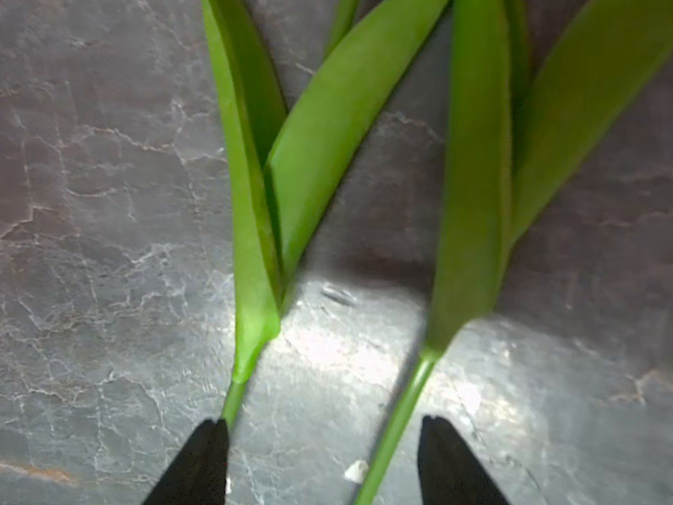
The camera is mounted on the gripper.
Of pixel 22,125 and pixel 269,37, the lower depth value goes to pixel 269,37.
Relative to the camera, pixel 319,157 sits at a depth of 0.11m.
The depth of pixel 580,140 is 0.09m.
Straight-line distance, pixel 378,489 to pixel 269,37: 0.13m.
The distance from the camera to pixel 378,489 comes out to 0.15m.
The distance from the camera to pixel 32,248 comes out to 0.15m.
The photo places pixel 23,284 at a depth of 0.16m.
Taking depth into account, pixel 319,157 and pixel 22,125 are 0.10m apart.
